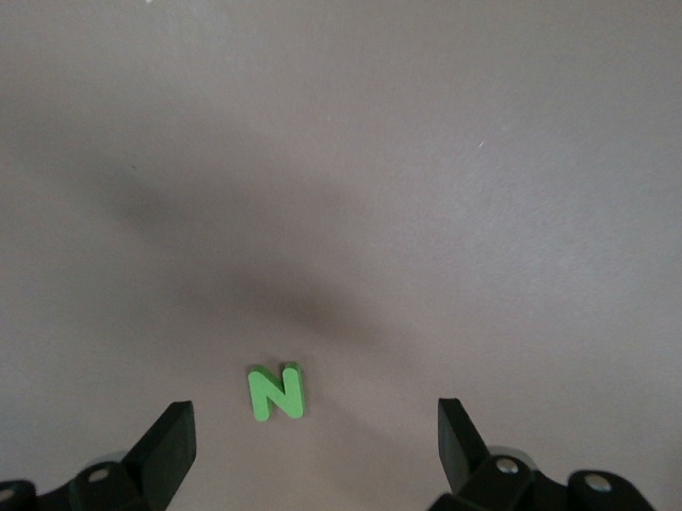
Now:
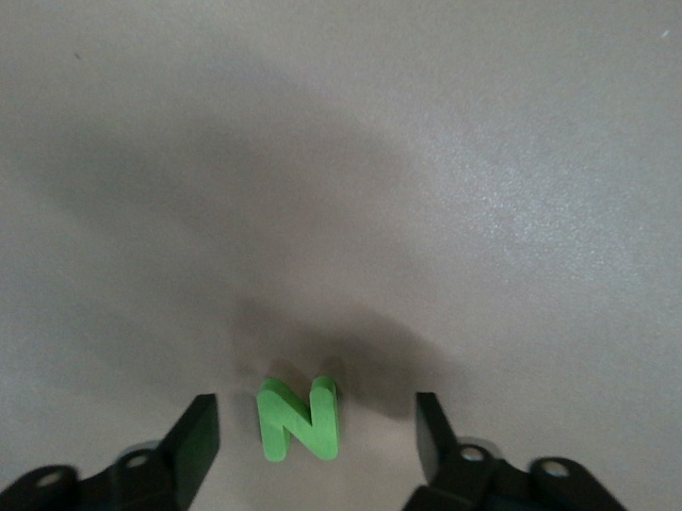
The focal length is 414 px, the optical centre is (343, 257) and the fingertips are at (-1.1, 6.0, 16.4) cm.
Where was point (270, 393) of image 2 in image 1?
[256, 373]
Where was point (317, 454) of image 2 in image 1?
[289, 414]
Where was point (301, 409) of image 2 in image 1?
[278, 384]
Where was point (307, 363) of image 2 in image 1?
[281, 350]
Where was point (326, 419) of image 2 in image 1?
[294, 390]
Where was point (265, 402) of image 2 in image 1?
[254, 380]
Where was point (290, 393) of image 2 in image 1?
[270, 373]
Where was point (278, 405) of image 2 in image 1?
[262, 381]
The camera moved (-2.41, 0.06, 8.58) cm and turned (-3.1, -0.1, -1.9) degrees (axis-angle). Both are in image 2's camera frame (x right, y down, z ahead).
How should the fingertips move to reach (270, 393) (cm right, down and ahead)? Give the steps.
In image 1: (256, 373)
Lens distortion: small
With the camera's turn undone = (256, 373) rotated by (3.1, 0.1, 1.9) degrees = (255, 346)
Shift in y = 346 − 393 = -47 px
Pixels from centre = 346 − 257 = 89 px
Depth = (focal length × move down − pixels from centre × move ahead) / shift = (414 × 0.06 − 89 × 8.58) / (-47) = (24.84 − 763.62) / (-47) = -738.78 / (-47) = 15.7 cm
Right of the camera = (x − centre x) × depth / focal length = (270 − 343) × 15.7 / 414 = -2.8 cm
Down from the camera = (y − centre y) × depth / focal length = (393 − 257) × 15.7 / 414 = 5.2 cm
Offset = (right, down, depth) − fingertips = (-2.8, 5.2, 15.7) − (-1.1, 6.0, 16.4) = (-1.7, -0.8, -0.7) cm
Between the fingers? yes
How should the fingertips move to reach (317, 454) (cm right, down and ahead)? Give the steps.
In image 1: (289, 414)
Lens distortion: small
With the camera's turn undone = (289, 414) rotated by (3.1, 0.1, 1.9) degrees = (286, 387)
Shift in y = 387 − 454 = -67 px
Pixels from centre = 387 − 257 = 130 px
Depth = (focal length × move down − pixels from centre × move ahead) / shift = (414 × 0.06 − 130 × 8.58) / (-67) = (24.84 − 1115.4) / (-67) = -1090.56 / (-67) = 16.3 cm
Right of the camera = (x − centre x) × depth / focal length = (317 − 343) × 16.3 / 414 = -1.0 cm
Down from the camera = (y − centre y) × depth / focal length = (454 − 257) × 16.3 / 414 = 7.8 cm
Offset = (right, down, depth) − fingertips = (-1.0, 7.8, 16.3) − (-1.1, 6.0, 16.4) = (0.1, 1.8, -0.1) cm
Between the fingers? no
